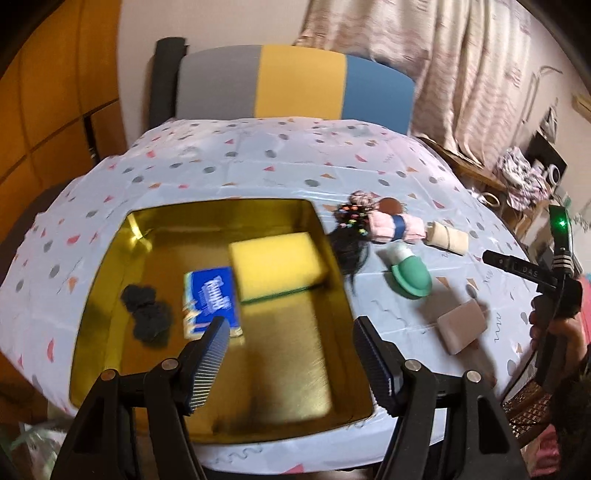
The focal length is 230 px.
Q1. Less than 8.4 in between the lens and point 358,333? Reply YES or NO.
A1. YES

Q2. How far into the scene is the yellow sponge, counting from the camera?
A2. 9.9 in

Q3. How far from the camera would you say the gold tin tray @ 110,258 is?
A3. 8.8 in

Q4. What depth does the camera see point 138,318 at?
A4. 7.8 in

